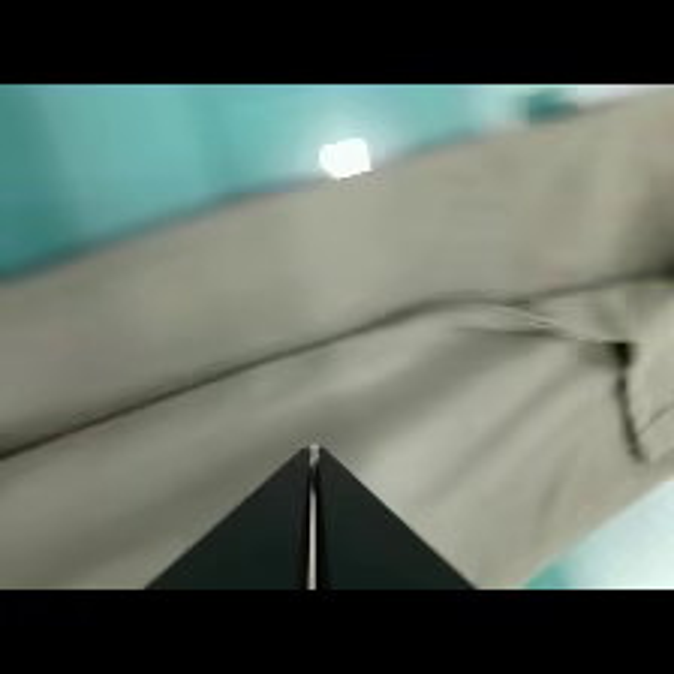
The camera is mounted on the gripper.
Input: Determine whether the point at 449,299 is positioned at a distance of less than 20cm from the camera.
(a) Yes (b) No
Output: (b)
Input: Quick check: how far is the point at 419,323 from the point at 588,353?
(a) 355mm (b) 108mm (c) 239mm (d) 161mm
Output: (b)
